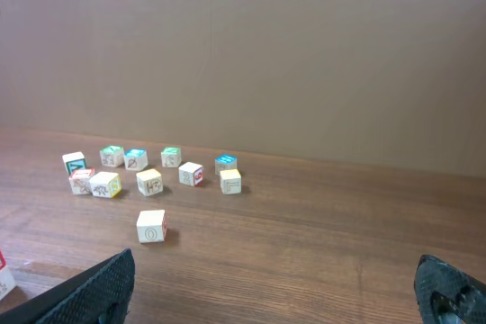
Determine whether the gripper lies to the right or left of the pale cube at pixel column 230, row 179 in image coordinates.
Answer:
Right.
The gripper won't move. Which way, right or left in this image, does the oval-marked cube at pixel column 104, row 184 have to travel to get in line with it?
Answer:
Right.
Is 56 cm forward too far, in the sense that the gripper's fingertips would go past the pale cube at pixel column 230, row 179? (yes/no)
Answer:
Yes.
